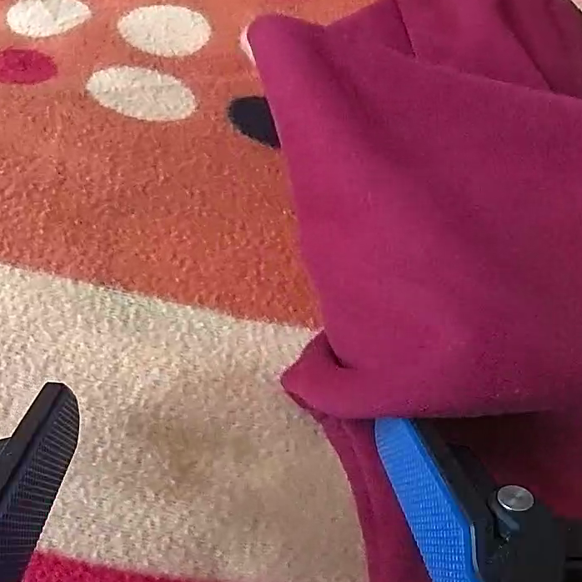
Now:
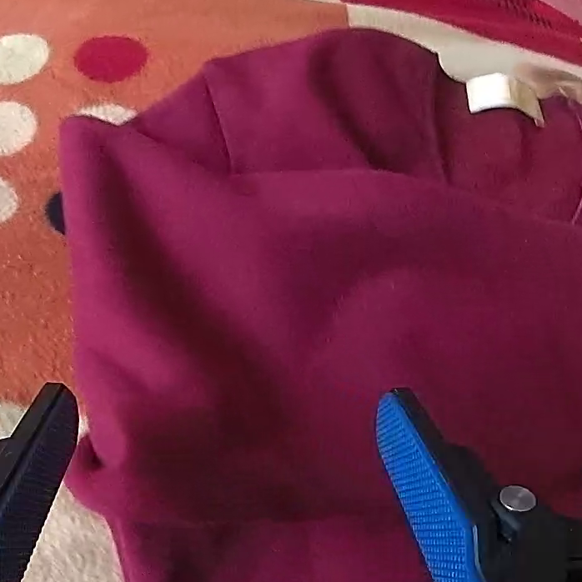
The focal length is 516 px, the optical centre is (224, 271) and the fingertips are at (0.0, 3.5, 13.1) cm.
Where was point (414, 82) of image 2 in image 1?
[575, 33]
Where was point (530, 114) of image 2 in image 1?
out of view
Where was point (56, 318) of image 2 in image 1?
[254, 221]
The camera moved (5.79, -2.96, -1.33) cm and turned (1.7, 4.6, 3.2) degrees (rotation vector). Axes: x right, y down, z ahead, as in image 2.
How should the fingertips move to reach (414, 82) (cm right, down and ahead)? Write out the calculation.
In image 1: (575, 33)
Lens distortion: too large to triangulate
Depth by eye ≈ 21.6 cm
Right of the camera ≈ 8.8 cm
Down from the camera ≈ -8.8 cm
Offset = (right, down, depth) - fingertips = (8.8, -8.8, 21.6) - (0.0, 3.5, 13.1) = (8.8, -12.3, 8.5) cm
Between the fingers? no
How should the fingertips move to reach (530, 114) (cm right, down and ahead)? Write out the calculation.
In image 1: out of view, so can't triangulate
Depth by eye ≈ 22.4 cm
Right of the camera ≈ 15.8 cm
Down from the camera ≈ -8.1 cm
Offset = (right, down, depth) - fingertips = (15.8, -8.1, 22.4) - (0.0, 3.5, 13.1) = (15.8, -11.6, 9.3) cm
Between the fingers? no
